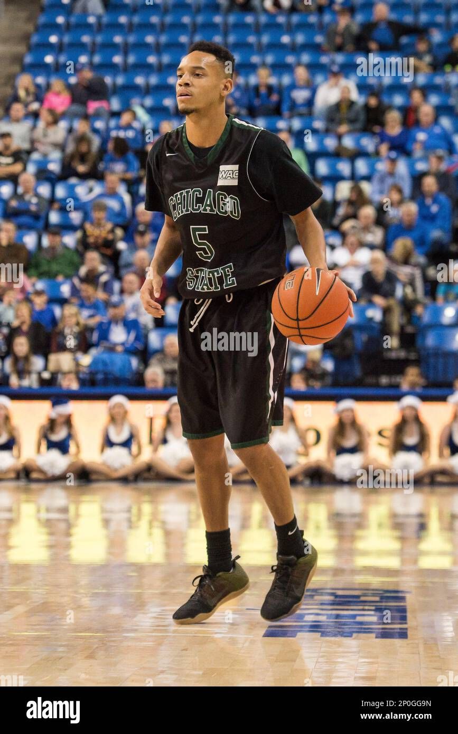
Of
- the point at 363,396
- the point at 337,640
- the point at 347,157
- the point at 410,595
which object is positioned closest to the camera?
the point at 337,640

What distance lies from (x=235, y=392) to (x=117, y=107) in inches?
449

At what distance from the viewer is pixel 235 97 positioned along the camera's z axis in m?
13.8

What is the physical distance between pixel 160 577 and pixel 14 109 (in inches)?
389

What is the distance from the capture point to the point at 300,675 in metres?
3.58

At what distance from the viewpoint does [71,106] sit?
14.4 meters

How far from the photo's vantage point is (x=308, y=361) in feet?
34.8

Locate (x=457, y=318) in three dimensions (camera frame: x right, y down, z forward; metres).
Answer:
(2.31, -0.49, 10.83)

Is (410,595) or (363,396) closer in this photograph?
(410,595)

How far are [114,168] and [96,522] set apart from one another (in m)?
6.70

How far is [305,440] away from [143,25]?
341 inches

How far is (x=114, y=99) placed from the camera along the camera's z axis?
49.1 feet

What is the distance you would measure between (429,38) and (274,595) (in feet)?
40.1

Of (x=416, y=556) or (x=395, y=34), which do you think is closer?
(x=416, y=556)

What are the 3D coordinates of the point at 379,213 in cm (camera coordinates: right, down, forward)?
(169, -173, 1209)

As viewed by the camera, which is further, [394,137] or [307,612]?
[394,137]

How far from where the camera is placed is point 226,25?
15797mm

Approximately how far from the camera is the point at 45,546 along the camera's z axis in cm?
640

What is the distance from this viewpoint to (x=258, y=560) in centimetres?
593

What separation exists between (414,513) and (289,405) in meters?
2.35

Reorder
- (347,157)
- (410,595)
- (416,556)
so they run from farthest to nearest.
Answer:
(347,157) → (416,556) → (410,595)

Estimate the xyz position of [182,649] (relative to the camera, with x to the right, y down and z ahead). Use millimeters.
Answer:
(-170, 1033, 3922)

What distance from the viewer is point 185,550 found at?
6.30m
